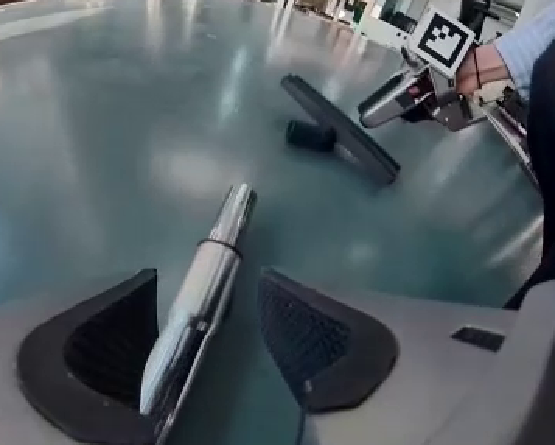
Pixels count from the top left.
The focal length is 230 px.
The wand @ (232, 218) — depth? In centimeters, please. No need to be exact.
22 centimeters.

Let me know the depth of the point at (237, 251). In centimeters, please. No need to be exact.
21 centimeters.

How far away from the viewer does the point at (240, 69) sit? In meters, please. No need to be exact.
0.50 meters.

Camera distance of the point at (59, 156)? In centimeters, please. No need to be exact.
20 centimeters.

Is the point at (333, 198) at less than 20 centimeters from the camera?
No.

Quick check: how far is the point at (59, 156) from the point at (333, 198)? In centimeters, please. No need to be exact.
37 centimeters.

